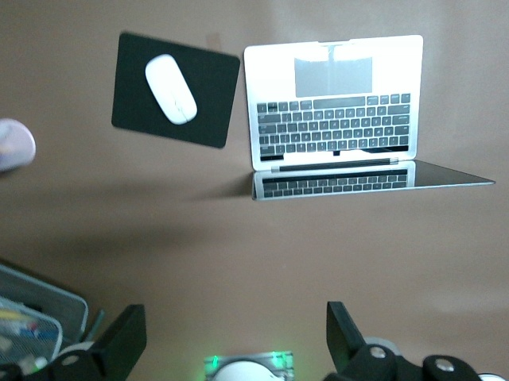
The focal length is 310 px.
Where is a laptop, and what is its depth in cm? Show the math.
Pixel: (332, 106)
Opposite edges: (249, 114), (418, 103)
Size in pixels = sqrt((418 - 249)^2 + (114 - 103)^2) = 169 px
Real size ≈ 30.0 cm
Depth = focal length * real size / size in pixels = 310 * 30.0 / 169 = 55.0 cm
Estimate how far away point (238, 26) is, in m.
0.51
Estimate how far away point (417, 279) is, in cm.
63.7
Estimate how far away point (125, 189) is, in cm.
58.1
